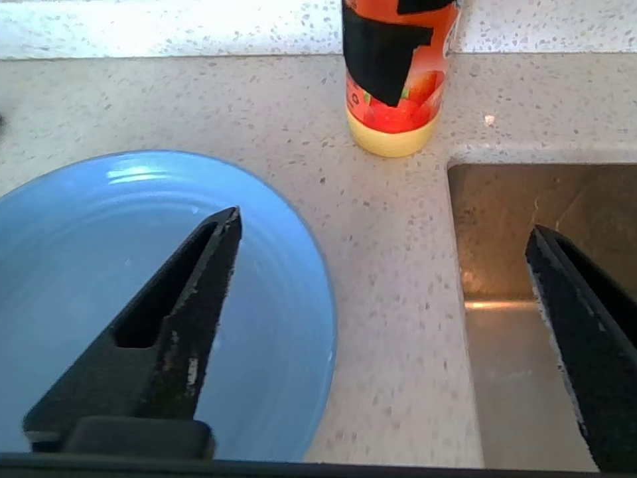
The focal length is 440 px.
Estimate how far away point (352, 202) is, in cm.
24.5
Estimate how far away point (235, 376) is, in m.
0.190
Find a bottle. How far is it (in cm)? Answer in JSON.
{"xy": [399, 32], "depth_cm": 19.3}
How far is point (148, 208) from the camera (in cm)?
23.6
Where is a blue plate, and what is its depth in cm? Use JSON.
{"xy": [33, 276], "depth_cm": 21.3}
